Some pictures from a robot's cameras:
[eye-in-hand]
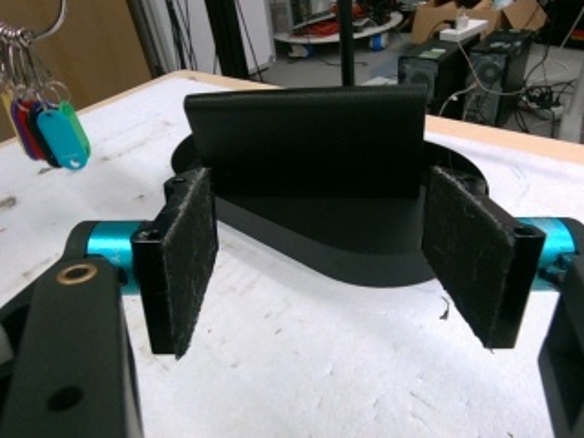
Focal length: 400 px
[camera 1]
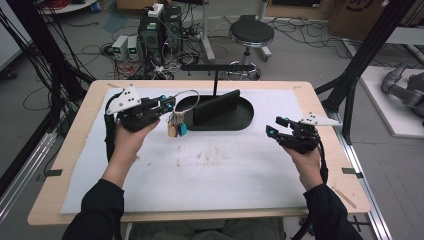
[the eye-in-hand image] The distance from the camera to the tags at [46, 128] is 28 cm.
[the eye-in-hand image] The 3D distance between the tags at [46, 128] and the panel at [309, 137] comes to 19 cm.
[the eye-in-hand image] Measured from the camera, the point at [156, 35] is 197 cm away.
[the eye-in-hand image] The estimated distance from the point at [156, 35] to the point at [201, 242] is 219 cm.
